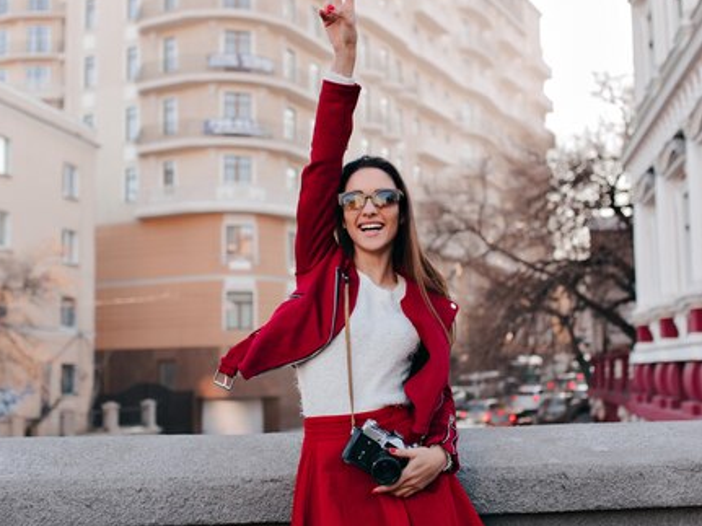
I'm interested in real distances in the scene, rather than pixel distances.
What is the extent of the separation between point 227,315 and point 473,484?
43.8m

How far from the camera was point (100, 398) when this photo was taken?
148ft

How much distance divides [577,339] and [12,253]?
21413 mm

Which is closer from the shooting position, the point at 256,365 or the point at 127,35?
the point at 256,365

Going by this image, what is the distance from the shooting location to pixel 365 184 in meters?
3.25

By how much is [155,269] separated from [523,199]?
73.9 feet

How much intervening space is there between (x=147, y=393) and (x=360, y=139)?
22078 millimetres

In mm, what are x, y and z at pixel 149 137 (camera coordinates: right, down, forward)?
(-10261, -6377, 48170)

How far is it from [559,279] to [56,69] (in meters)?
39.8

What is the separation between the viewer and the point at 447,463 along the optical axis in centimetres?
301

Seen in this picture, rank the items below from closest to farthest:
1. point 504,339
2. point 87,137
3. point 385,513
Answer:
point 385,513 → point 504,339 → point 87,137

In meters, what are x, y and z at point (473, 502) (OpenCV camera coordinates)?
(0.47, 0.91, 3.57)

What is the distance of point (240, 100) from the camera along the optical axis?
47.5 m

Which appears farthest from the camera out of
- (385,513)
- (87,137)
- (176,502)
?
(87,137)

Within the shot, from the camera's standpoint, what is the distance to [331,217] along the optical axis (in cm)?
330

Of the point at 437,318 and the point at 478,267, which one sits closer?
the point at 437,318

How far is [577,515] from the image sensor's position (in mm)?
3711

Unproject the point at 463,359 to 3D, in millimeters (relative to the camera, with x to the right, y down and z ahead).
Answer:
(3888, 3323, 32385)

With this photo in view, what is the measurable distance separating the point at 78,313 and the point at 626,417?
86.2 ft

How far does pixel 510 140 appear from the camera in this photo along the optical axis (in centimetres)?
3466

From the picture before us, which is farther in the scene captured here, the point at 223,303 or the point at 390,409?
the point at 223,303

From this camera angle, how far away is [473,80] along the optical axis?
79588mm

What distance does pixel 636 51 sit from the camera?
930 inches
